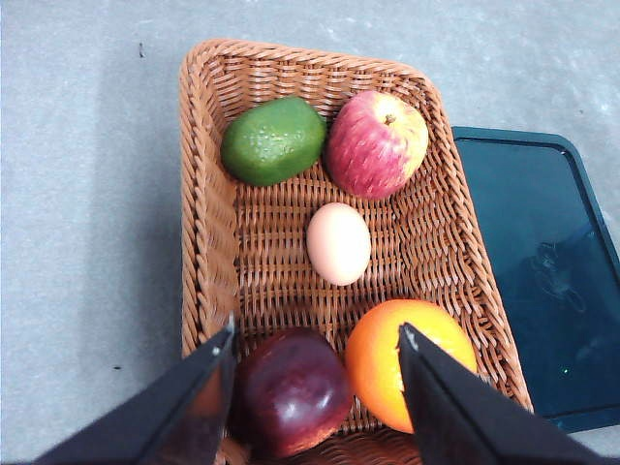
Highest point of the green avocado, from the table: 0.068 m
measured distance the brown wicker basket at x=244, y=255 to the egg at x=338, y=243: 0.068 m
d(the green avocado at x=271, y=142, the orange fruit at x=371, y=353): 0.147 m
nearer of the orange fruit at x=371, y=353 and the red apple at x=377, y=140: The orange fruit
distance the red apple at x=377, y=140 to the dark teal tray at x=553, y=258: 0.217 m
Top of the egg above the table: 0.051 m
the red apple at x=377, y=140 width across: 0.066 m
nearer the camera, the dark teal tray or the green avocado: The green avocado
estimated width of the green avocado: 0.053 m
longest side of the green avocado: 0.077 m
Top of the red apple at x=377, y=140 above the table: 0.082 m
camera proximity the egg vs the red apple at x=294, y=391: The red apple
